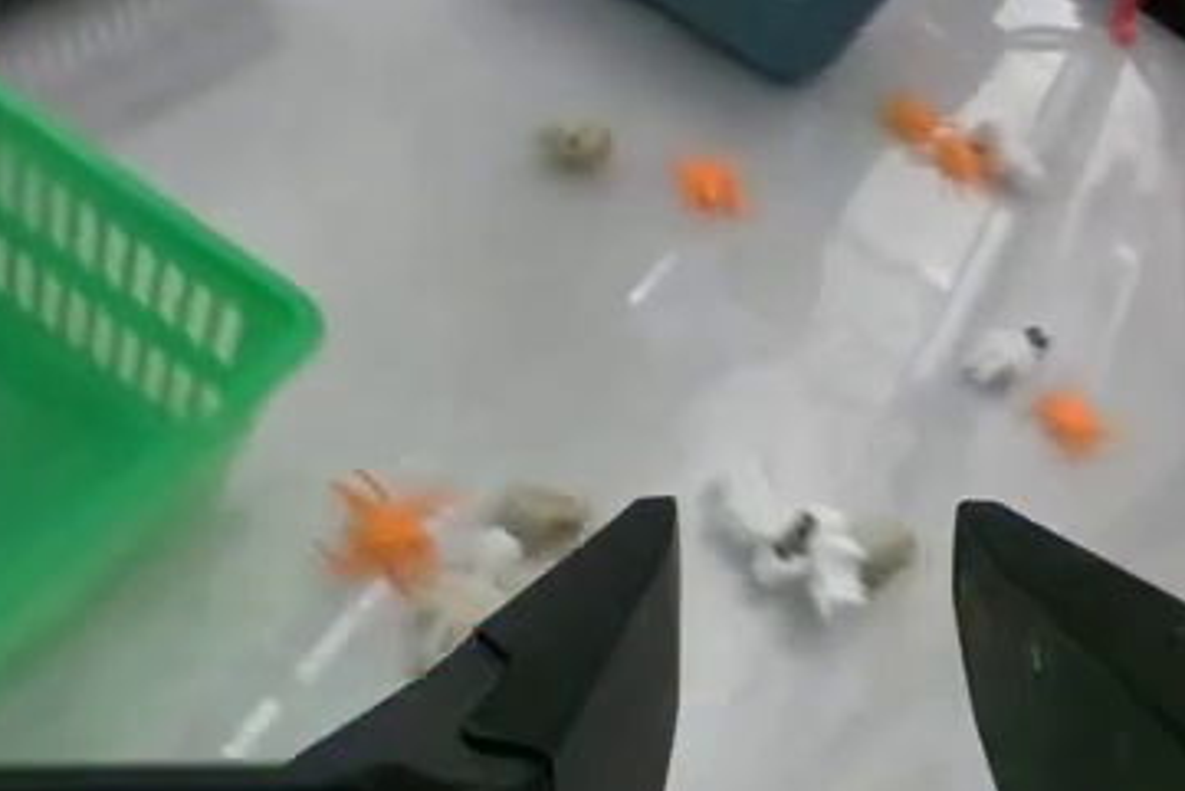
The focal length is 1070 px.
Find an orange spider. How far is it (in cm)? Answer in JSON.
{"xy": [392, 549], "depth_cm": 24.2}
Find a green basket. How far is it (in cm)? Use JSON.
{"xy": [64, 339], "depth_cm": 23.3}
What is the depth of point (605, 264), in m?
0.322
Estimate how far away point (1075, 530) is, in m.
0.333
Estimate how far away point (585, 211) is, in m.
0.332
